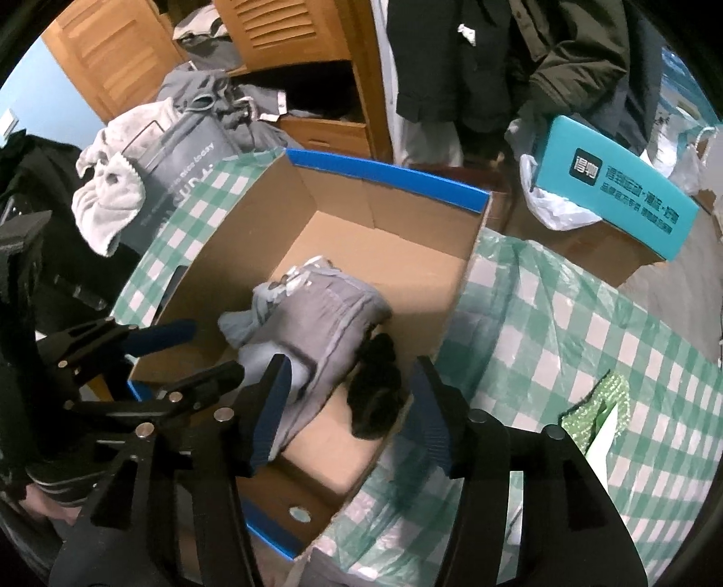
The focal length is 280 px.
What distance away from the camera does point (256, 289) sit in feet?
0.970

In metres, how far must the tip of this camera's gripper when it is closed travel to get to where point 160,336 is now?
0.136

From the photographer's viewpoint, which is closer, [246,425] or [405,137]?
[246,425]

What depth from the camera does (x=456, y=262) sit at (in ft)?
0.952

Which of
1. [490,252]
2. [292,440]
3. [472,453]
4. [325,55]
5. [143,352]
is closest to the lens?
[472,453]

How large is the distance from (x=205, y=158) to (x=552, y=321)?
66.3 cm

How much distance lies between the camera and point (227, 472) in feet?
0.179

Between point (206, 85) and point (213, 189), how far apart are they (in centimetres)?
45.3

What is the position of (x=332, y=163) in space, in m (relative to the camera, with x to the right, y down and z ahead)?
(-0.017, -0.129, 0.260)

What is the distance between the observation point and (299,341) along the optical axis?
0.241 meters

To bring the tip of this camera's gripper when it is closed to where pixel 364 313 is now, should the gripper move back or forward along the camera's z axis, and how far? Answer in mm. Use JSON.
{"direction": "forward", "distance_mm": 111}

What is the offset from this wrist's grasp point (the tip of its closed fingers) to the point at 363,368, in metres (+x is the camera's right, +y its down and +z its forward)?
(0.011, 0.035, 0.124)

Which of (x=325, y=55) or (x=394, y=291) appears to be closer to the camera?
(x=394, y=291)

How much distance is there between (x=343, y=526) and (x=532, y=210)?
518 millimetres

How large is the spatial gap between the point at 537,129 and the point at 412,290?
341 mm

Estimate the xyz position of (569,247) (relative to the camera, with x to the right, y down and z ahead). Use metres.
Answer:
(0.449, -0.091, 0.434)

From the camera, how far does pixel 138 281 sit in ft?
1.349

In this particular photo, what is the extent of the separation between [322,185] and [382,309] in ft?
0.545

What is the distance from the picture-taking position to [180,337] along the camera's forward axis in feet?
0.566

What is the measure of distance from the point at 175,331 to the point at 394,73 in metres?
0.594

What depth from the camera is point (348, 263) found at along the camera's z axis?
325 millimetres

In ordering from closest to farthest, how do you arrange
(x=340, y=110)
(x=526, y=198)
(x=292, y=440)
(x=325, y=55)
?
1. (x=292, y=440)
2. (x=526, y=198)
3. (x=325, y=55)
4. (x=340, y=110)

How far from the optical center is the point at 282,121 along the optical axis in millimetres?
790

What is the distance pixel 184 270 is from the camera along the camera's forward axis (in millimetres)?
394

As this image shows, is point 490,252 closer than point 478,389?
No

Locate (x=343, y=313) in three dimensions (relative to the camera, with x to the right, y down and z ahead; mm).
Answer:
(-6, 19, 240)

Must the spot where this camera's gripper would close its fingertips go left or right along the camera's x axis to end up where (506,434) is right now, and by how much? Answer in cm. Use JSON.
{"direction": "right", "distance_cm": 4.5}
